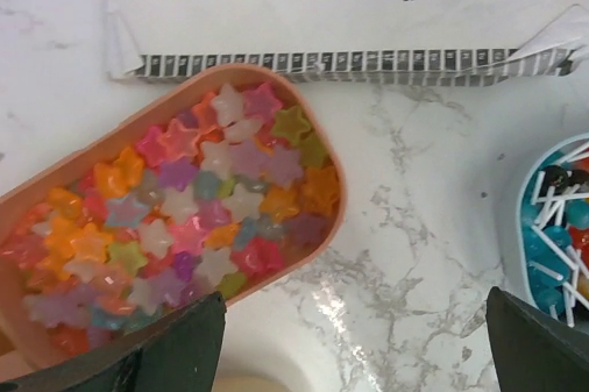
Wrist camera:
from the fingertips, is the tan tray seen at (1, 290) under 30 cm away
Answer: yes
